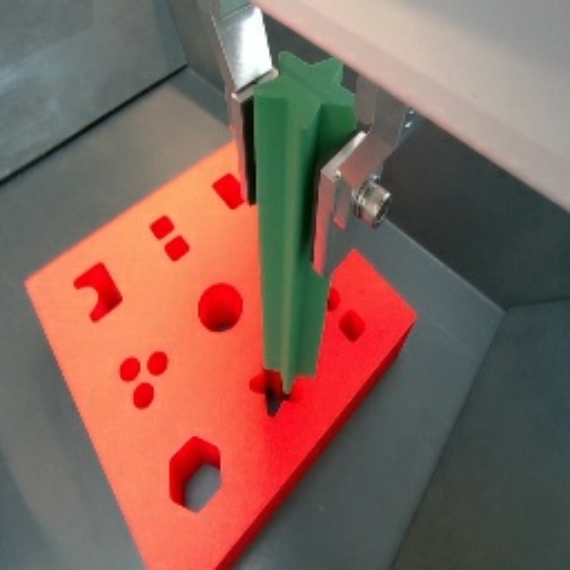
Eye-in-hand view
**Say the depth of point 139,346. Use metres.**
0.261 m

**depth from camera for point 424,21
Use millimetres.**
65 mm

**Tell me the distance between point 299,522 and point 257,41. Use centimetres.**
23.8 cm

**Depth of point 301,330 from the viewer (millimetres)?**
198 mm

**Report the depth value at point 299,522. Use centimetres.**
25.6 cm

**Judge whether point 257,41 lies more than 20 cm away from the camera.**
Nope

